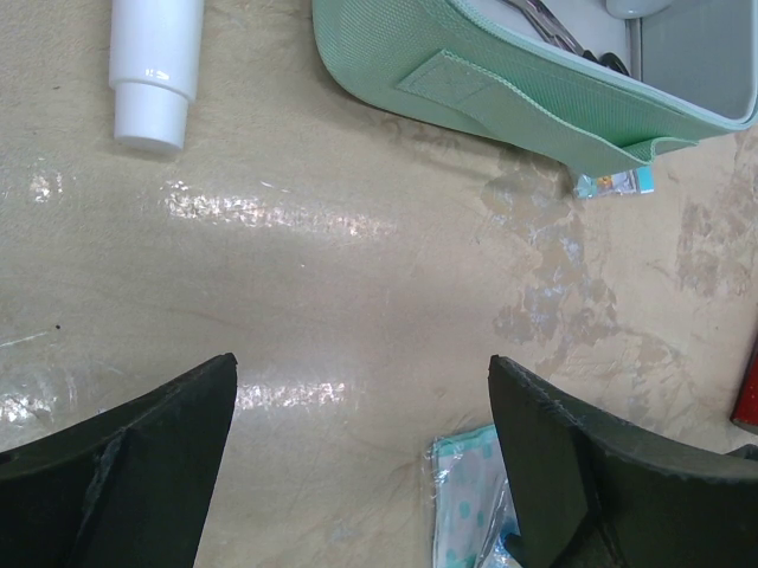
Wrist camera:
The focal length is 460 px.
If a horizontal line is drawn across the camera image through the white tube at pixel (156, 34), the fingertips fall below it.
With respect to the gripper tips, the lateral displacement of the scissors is 10.6 centimeters to the right.
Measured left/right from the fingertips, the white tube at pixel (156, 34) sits 7.7 centimeters to the left.
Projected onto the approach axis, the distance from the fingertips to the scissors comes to 22.9 centimeters.
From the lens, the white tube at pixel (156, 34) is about 17.1 centimeters away.
